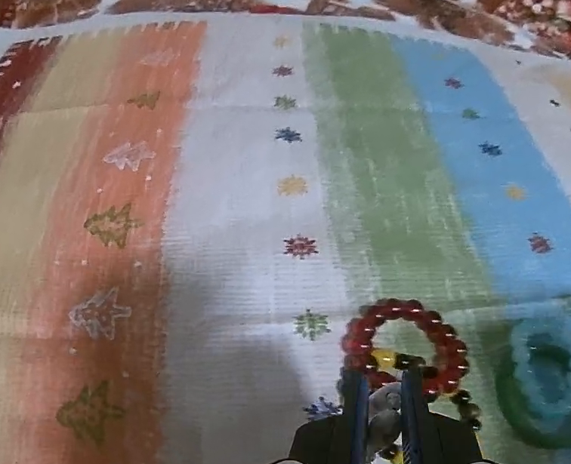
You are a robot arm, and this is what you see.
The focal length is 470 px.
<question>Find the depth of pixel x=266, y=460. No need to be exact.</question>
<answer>22 centimeters</answer>
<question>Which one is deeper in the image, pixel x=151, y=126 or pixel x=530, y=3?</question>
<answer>pixel x=530, y=3</answer>
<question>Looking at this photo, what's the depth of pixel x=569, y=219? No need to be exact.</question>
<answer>35 centimeters</answer>
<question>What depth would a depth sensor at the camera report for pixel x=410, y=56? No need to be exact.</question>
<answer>51 centimeters</answer>
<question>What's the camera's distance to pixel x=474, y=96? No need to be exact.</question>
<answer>47 centimeters</answer>
